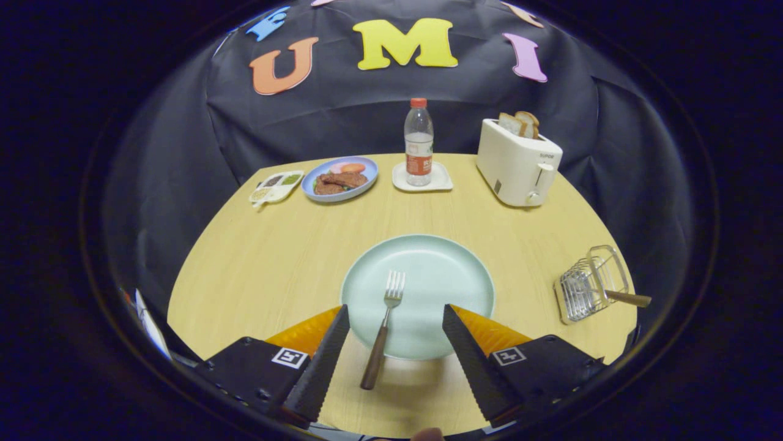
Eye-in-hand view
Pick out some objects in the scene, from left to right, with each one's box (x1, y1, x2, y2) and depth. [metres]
- blue plate: [301, 156, 378, 203], 0.503 m
- cooked steak: [314, 174, 345, 195], 0.449 m
- cooked steak: [321, 172, 368, 189], 0.455 m
- light green plate: [340, 235, 495, 360], 0.281 m
- fork with brown handle: [360, 271, 406, 390], 0.275 m
- white tray: [392, 162, 453, 192], 0.479 m
- plastic bottle: [404, 97, 434, 186], 0.350 m
- white toaster: [477, 119, 562, 206], 0.315 m
- bread slice: [498, 113, 527, 136], 0.318 m
- bread slice: [514, 111, 539, 139], 0.307 m

